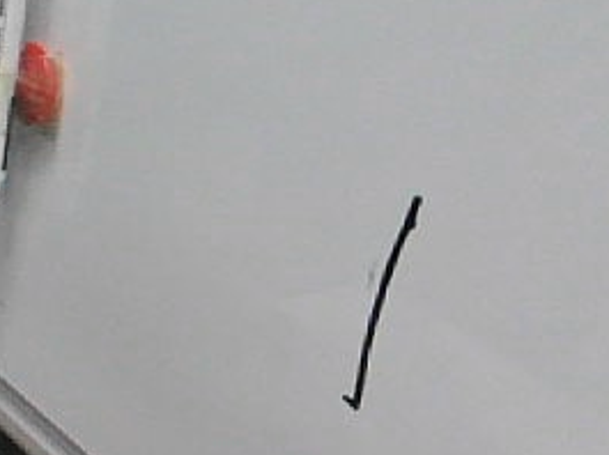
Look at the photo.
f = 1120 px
please estimate depth for point 577,54
Use cm. Digits only.
26.8
For this image, is point 1,58 less than 60cm away from the camera? (Y/N)
Y
What distance separates point 417,198 from the camera (cm)? Digits only.
29.8
Work out how far point 14,417 is from the camera's viewpoint. Use cm. Digits only.
43.6
